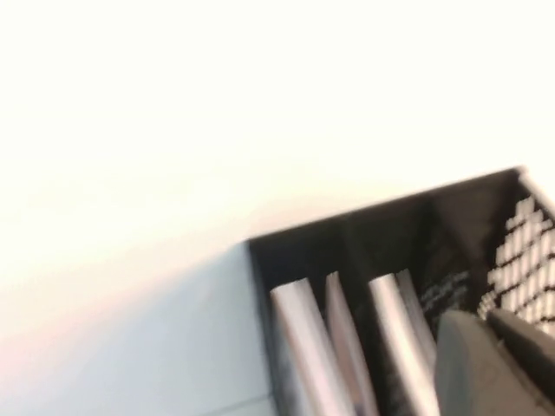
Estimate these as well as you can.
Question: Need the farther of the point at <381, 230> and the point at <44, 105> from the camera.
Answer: Comparing how far the point at <381, 230> and the point at <44, 105> are from the camera, the farther is the point at <381, 230>.

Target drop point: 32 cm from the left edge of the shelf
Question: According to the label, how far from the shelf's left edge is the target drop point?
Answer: 32 cm

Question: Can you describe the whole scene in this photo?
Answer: A blurry, tilted view shows a dark open container with several pale, upright, slab-like items inside it. It sits against a bright, overexposed white background, and part of a dark grey object shows at the lower right.

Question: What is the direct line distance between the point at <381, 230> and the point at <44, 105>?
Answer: The real-world distance between the point at <381, 230> and the point at <44, 105> is approximately 31.4 centimeters.

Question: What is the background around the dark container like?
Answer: It is a plain, very bright white surface.

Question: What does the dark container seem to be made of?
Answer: Possibly plastic

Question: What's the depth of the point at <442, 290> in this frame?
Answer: Along the camera's viewing axis, the point at <442, 290> is 51.7 centimeters out.

